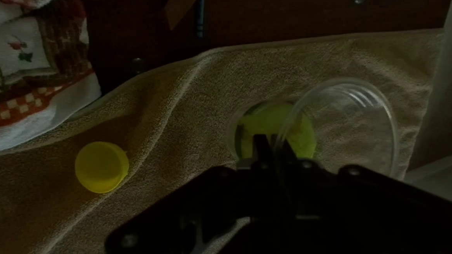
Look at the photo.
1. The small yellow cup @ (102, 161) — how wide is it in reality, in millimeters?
60 millimeters
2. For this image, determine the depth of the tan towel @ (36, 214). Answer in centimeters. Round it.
36 centimeters
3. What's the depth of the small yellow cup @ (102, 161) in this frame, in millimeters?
336 millimeters
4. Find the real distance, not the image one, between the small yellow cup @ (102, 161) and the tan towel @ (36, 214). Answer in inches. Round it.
5 inches
